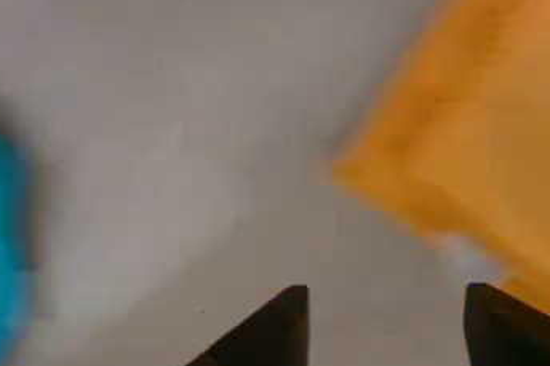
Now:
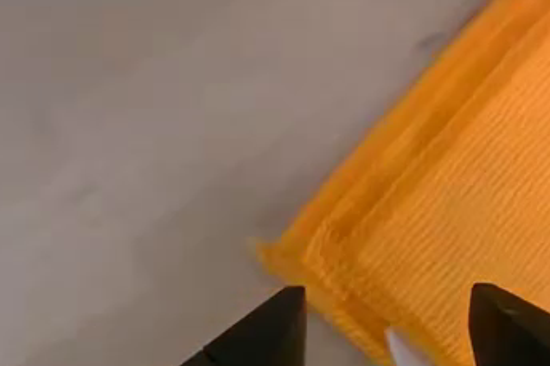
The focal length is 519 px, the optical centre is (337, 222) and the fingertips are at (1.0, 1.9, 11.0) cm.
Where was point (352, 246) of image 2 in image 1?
[410, 159]
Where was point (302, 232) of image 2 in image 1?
[366, 156]
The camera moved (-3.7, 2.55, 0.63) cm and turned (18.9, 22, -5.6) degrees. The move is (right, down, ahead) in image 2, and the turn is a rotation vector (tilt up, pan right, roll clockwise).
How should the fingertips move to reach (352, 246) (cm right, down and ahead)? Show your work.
Match in image 1: (410, 159)
Lens distortion: small
With the camera's turn undone = (410, 159) rotated by (-18.9, -22, 5.6) degrees = (203, 332)
Shift in x = 203 - 352 = -149 px
Pixels from centre = 203 - 337 = -134 px
Depth = (focal length * move right - pixels from centre * move ahead) / shift = (519 * (-3.7) - (-134) * 0.63) / (-149) = (-1920.3 - (-84.42)) / (-149) = -1835.88 / (-149) = 12.3 cm
Right of the camera = (x - centre x) * depth / focal length = (352 - 337) * 12.3 / 519 = 0.4 cm
Down from the camera = (y - centre y) * depth / focal length = (246 - 222) * 12.3 / 519 = 0.6 cm
Offset = (right, down, depth) - fingertips = (0.4, 0.6, 12.3) - (1.0, 1.9, 11.0) = (-0.6, -1.3, 1.3) cm
Would closing now pinch that exact spot? no
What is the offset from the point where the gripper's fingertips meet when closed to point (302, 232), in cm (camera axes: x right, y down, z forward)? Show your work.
Match in image 1: (366, 156)
Lens distortion: small
With the camera's turn undone = (366, 156) rotated by (-18.9, -22, 5.6) degrees = (156, 325)
Shift in x = 156 - 302 = -146 px
Pixels from centre = 156 - 337 = -181 px
Depth = (focal length * move right - pixels from centre * move ahead) / shift = (519 * (-3.7) - (-181) * 0.63) / (-146) = (-1920.3 - (-114.03)) / (-146) = -1806.27 / (-146) = 12.4 cm
Right of the camera = (x - centre x) * depth / focal length = (302 - 337) * 12.4 / 519 = -0.8 cm
Down from the camera = (y - centre y) * depth / focal length = (232 - 222) * 12.4 / 519 = 0.2 cm
Offset = (right, down, depth) - fingertips = (-0.8, 0.2, 12.4) - (1.0, 1.9, 11.0) = (-1.8, -1.7, 1.4) cm
Would closing now pinch that exact spot? no
